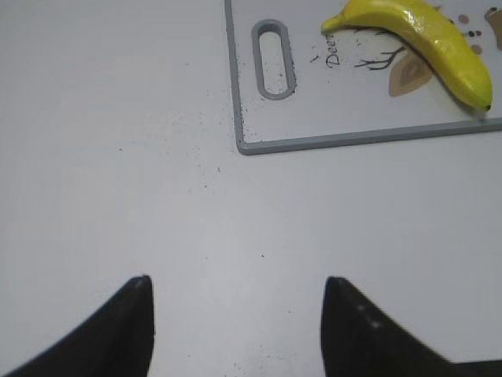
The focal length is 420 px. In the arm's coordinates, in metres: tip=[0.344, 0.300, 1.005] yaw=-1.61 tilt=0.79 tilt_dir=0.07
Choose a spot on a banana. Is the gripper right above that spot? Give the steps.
Banana: at (413, 19)
Where the gripper would land: (264, 362)
Gap right in the picture: about 0.157 m
Gap up in the picture: about 0.322 m
Picture right, in the arm's axes = (cos(yaw), sin(yaw)) = (cos(-1.61), sin(-1.61)) = (-0.039, -0.999)
Picture up, in the arm's axes = (-sin(yaw), cos(yaw)) = (0.999, -0.039)
Move = gap right * picture right + gap up * picture up = 0.157 * (-0.039, -0.999) + 0.322 * (0.999, -0.039) = (0.316, -0.169) m
New position = tip + move = (0.344, 0.300) + (0.316, -0.169) = (0.660, 0.131) m
Length of the move = sqrt(0.316^2 + (-0.169)^2) = 0.358 m
Lined up (within 0.02 m)? 0.358 >= 0.02, so no
